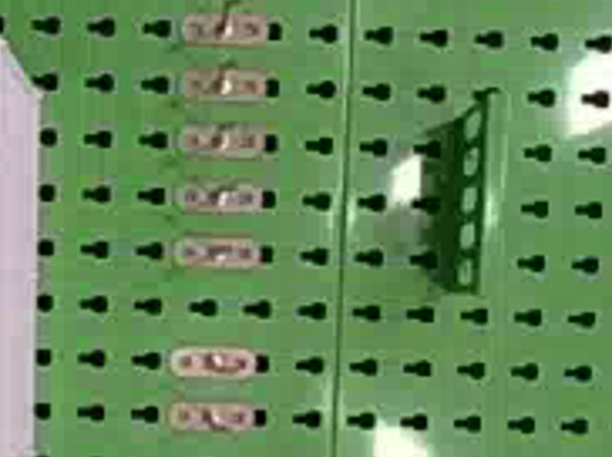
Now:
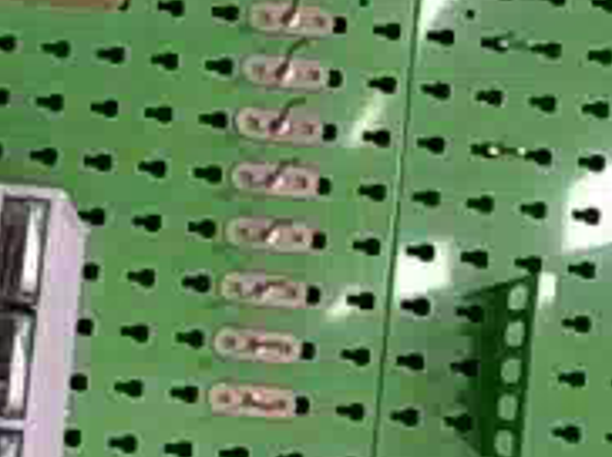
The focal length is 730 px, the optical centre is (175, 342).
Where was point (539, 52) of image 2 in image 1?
out of view
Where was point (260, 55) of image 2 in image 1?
out of view
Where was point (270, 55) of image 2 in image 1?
out of view
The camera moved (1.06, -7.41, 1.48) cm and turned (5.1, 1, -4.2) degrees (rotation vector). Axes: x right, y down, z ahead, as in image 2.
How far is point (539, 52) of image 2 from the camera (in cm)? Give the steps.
In image 1: out of view, so can't triangulate
Estimated depth ≈ 75.3 cm
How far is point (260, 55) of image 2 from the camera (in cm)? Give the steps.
In image 1: out of view, so can't triangulate
Estimated depth ≈ 73.2 cm
